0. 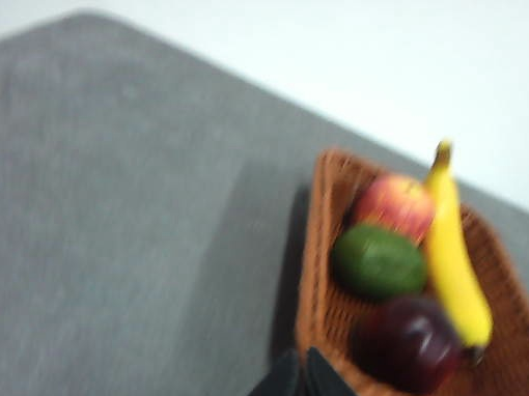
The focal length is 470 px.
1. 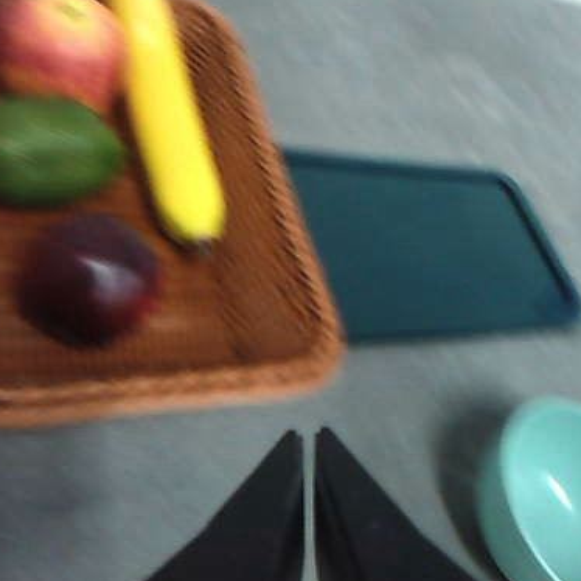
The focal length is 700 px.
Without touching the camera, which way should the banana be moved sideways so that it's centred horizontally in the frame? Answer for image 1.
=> right
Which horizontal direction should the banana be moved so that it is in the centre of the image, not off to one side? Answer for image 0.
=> left
